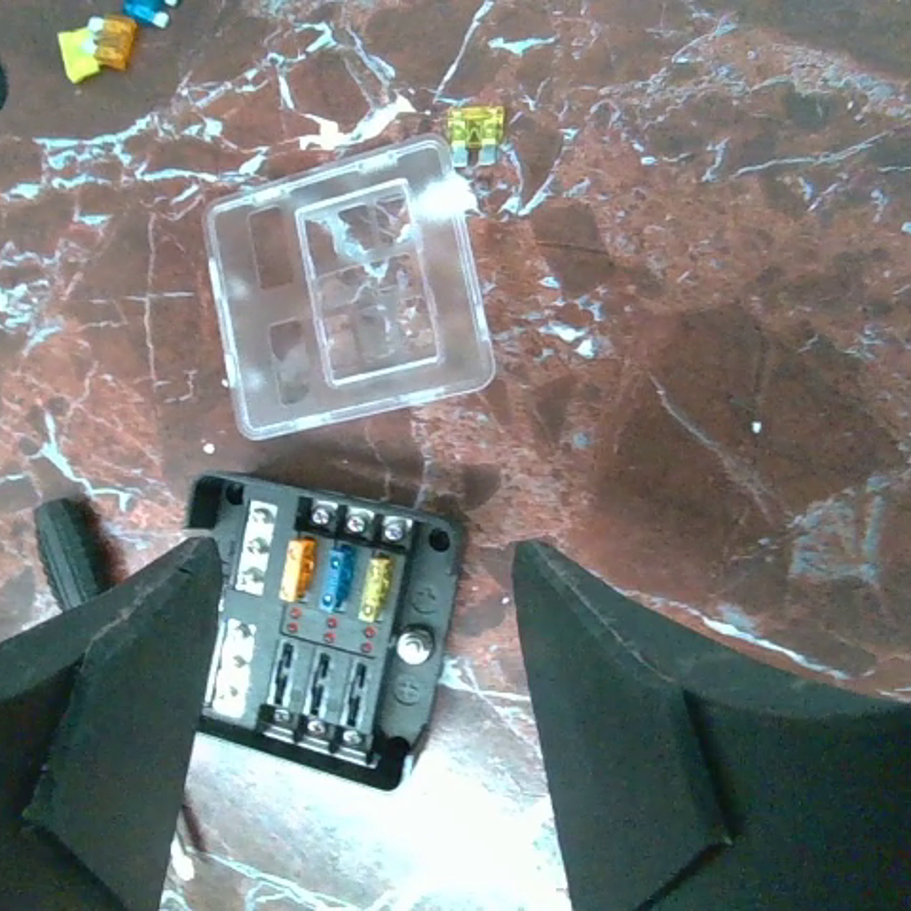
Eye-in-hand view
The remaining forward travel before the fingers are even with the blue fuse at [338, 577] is 0.037 m.
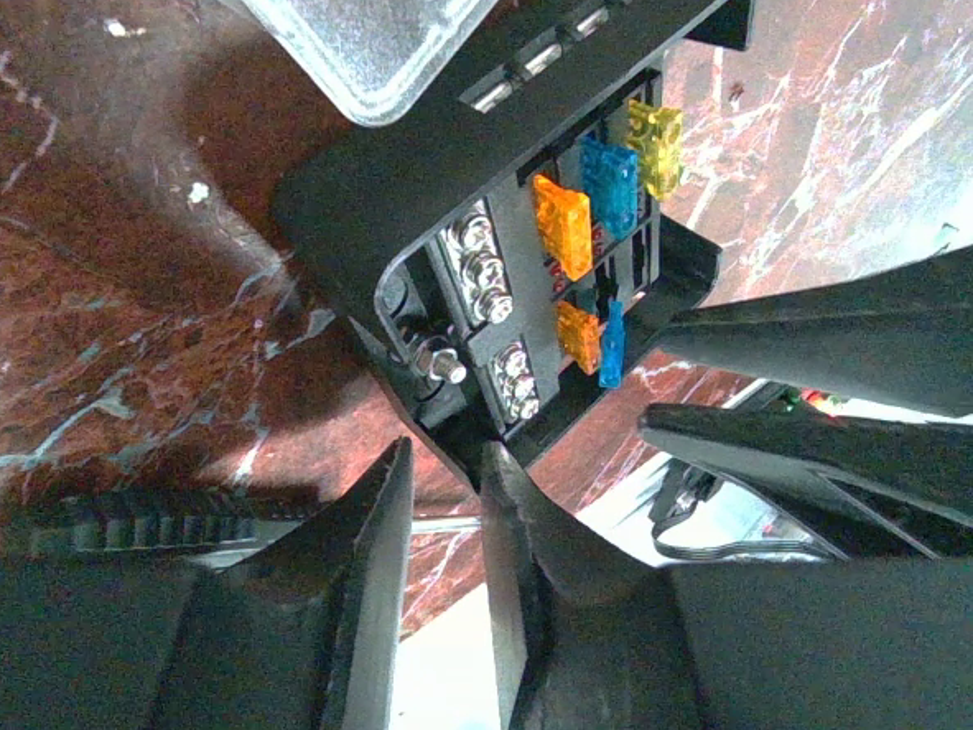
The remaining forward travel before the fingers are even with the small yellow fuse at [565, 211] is 0.009 m.
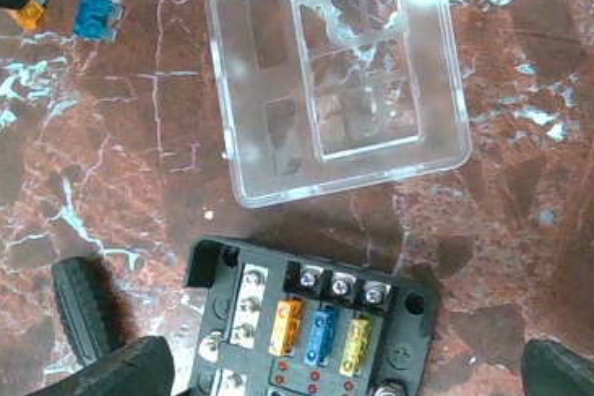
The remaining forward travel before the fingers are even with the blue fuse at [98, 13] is 0.175 m.
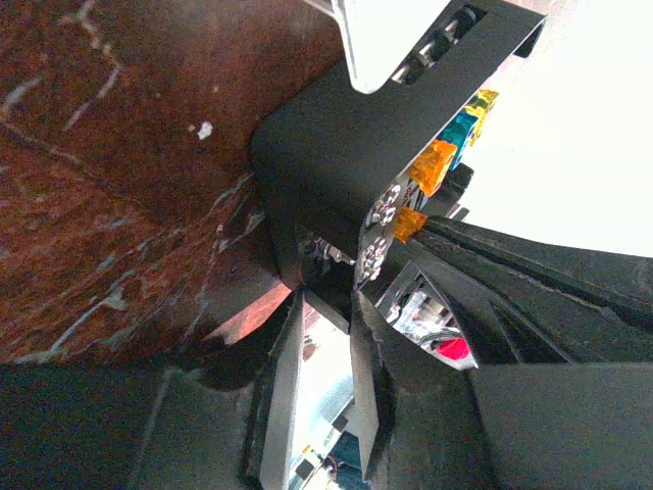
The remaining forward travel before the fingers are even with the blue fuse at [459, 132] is 0.013 m.
